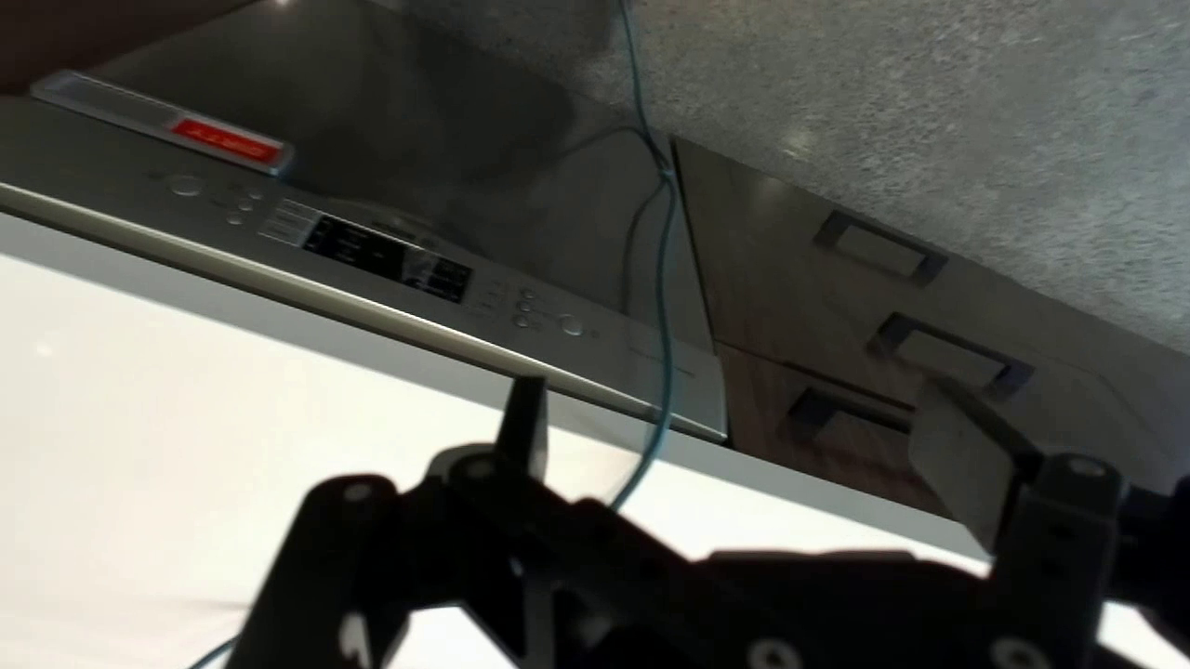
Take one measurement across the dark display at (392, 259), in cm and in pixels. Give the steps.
Real size ≈ 12.0 cm
Edge pixels: (312, 231), (466, 285)
Apparent size = sqrt((466 - 312)^2 + (285 - 231)^2) = 163 px
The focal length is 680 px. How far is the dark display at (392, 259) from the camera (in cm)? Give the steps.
Distance from the camera = focal length * real size / apparent size = 680 * 12.0 / 163 = 50.1 cm
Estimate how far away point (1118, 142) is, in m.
1.213
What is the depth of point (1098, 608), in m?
0.077
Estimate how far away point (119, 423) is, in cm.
49.7
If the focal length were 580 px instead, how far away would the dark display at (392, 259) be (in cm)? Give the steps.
Distance from the camera = focal length * real size / apparent size = 580 * 12.0 / 163 = 42.7 cm
